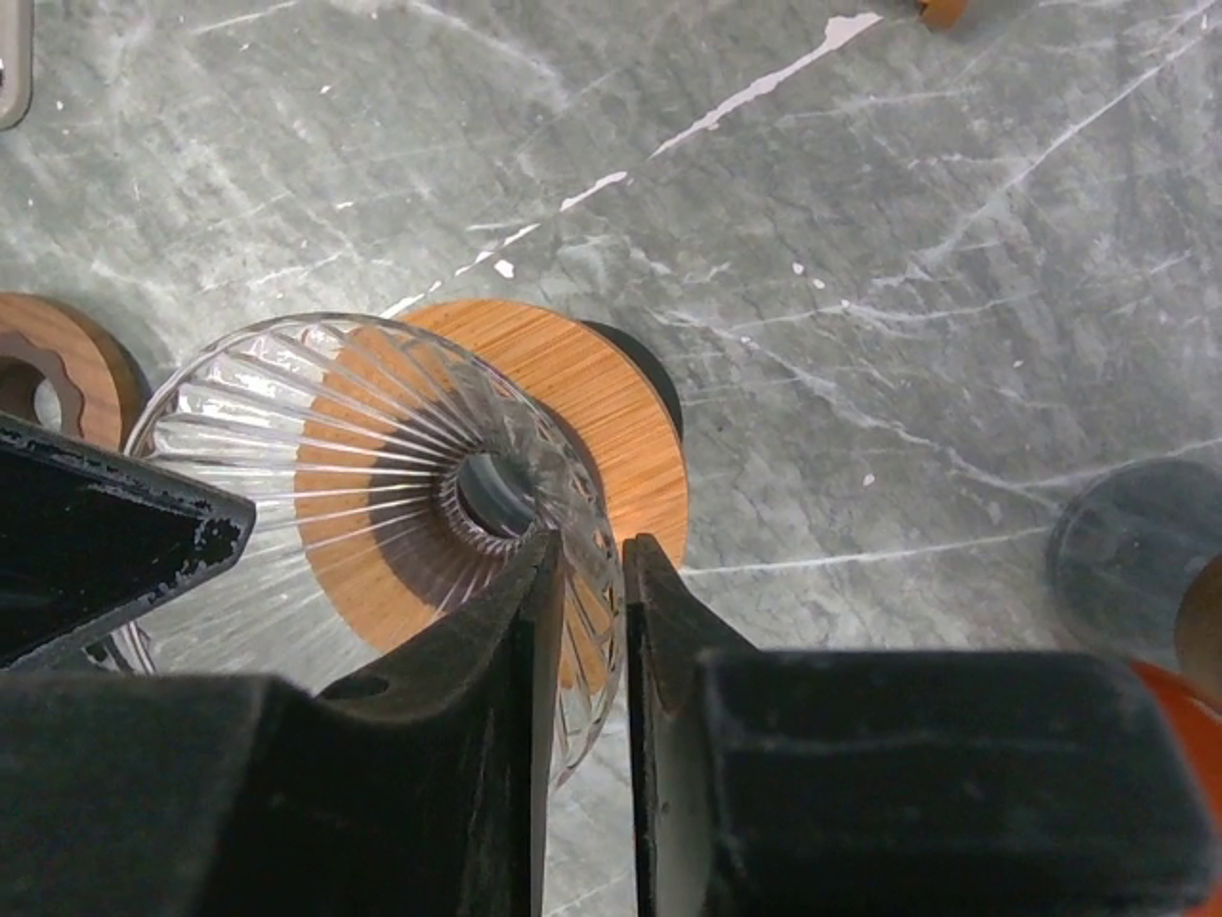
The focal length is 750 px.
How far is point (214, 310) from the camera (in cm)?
33.3
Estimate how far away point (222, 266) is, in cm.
32.9
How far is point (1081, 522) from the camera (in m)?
0.313
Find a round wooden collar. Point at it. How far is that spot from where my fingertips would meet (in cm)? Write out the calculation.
Where the fingertips would meet: at (609, 538), depth ≈ 14.9 cm
Round wooden collar: at (554, 358), depth ≈ 17.7 cm
Ahead = object depth − fingertip depth = 17.7 − 14.9 = 2.8 cm
Right of the fingertips ≈ -1.4 cm
Down from the fingertips ≈ -3.9 cm
Total distance = √(ahead² + right² + down²) = √(2.8² + (-1.4)² + (-3.9)²) = 5.0 cm
